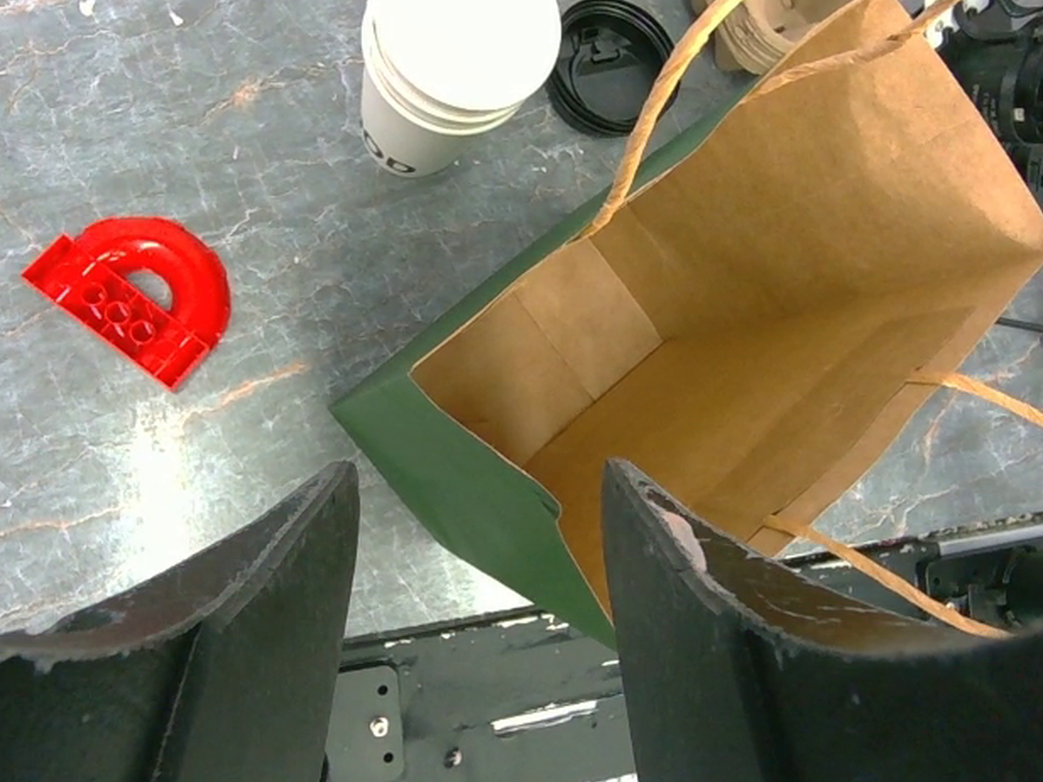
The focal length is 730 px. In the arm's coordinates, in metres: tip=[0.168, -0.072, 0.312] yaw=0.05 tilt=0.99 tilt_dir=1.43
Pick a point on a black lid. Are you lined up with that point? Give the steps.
Black lid: at (616, 44)
Going straight down, the gripper lands at: (340, 455)
Error right in the picture ≈ 0.180 m
Error up in the picture ≈ 0.278 m
Picture right, in the arm's axes = (cos(yaw), sin(yaw)) = (cos(0.05), sin(0.05)) = (0.999, 0.050)
Picture up, in the arm's axes = (-sin(yaw), cos(yaw)) = (-0.050, 0.999)
Move = error right × picture right + error up × picture up = 0.180 × (0.999, 0.050) + 0.278 × (-0.050, 0.999) = (0.166, 0.287) m
New position = tip + move = (0.168, -0.072) + (0.166, 0.287) = (0.334, 0.215) m
Distance to move = √(0.166² + 0.287²) = 0.332 m
Lined up (within 0.02 m)? 0.332 ≥ 0.02, so no
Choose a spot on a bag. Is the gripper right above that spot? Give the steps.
Bag: at (756, 293)
Going straight down, the gripper lands at: (340, 455)
Error right in the picture ≈ 0.207 m
Error up in the picture ≈ 0.086 m
Picture right, in the arm's axes = (cos(yaw), sin(yaw)) = (cos(0.05), sin(0.05)) = (0.999, 0.050)
Picture up, in the arm's axes = (-sin(yaw), cos(yaw)) = (-0.050, 0.999)
Move = error right × picture right + error up × picture up = 0.207 × (0.999, 0.050) + 0.086 × (-0.050, 0.999) = (0.202, 0.096) m
New position = tip + move = (0.168, -0.072) + (0.202, 0.096) = (0.370, 0.024) m
Distance to move = √(0.202² + 0.096²) = 0.224 m
Lined up (within 0.02 m)? 0.224 ≥ 0.02, so no
